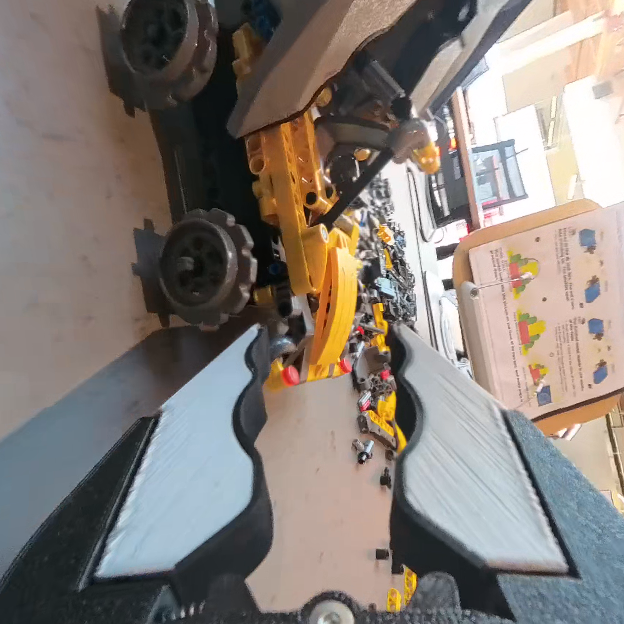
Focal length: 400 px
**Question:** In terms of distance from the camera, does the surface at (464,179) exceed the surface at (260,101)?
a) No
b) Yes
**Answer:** b

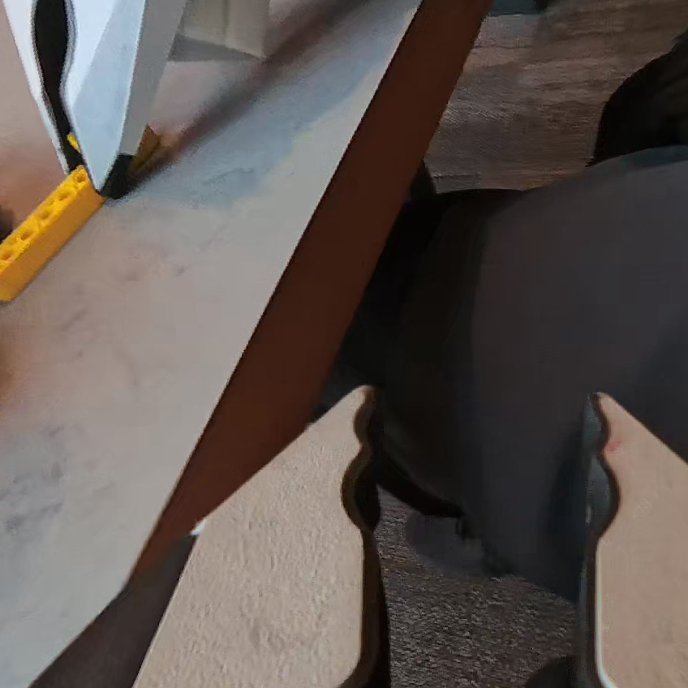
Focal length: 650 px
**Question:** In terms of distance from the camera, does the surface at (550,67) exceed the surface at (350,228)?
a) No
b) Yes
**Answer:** b

